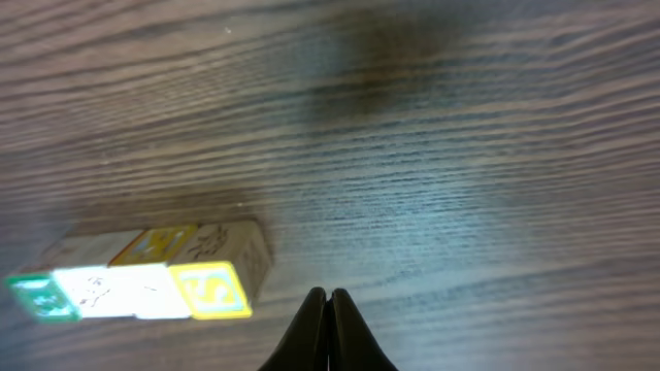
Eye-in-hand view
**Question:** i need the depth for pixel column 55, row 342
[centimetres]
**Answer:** about 23.0 centimeters

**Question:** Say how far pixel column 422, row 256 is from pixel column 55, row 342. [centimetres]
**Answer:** about 25.7 centimeters

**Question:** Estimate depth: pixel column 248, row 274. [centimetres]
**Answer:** about 13.9 centimeters

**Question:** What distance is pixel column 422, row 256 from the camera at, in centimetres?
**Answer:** about 14.9 centimeters

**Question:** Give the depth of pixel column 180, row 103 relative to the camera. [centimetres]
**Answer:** about 13.4 centimeters

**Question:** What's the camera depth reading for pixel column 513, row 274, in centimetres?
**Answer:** about 14.6 centimeters

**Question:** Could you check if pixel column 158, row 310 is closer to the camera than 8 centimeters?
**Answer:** nope

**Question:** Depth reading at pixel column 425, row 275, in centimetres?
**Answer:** about 15.4 centimeters

